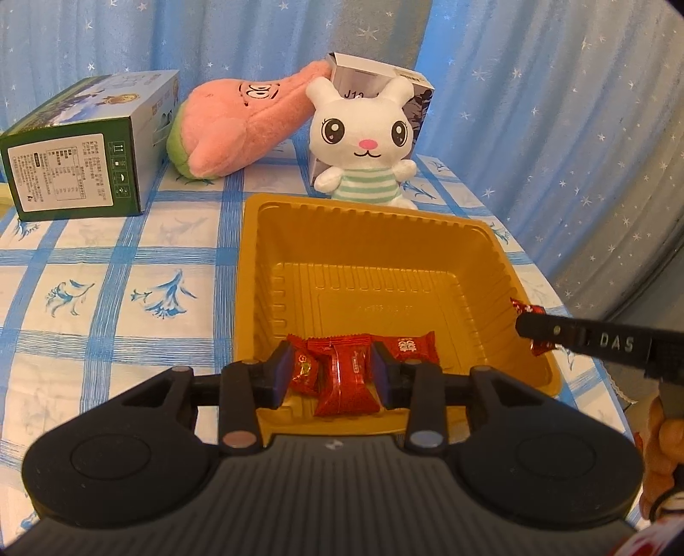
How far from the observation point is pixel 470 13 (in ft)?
1.42

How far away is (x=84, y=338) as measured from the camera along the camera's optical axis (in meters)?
0.21

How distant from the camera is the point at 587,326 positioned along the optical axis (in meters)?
0.12

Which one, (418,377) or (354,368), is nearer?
(418,377)

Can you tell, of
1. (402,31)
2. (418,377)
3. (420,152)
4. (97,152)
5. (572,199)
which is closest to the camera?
(418,377)

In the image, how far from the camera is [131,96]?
290 millimetres

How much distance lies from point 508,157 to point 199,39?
71.9 centimetres

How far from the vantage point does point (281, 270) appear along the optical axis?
31.4 centimetres

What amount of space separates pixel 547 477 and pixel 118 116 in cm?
38.2

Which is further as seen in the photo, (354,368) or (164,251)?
(164,251)

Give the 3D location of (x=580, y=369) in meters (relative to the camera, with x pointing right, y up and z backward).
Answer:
(0.327, -0.131, -0.313)

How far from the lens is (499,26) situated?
429 millimetres

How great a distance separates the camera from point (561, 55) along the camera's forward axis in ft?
1.41

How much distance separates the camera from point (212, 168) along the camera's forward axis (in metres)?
0.33

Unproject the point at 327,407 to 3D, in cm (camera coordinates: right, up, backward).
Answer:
(-0.4, -9.8, -21.4)

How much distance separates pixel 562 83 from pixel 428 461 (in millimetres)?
777

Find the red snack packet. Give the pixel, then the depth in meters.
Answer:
[344, 377], 0.223 meters

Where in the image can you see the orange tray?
(466, 240)

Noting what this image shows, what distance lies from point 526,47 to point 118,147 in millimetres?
706
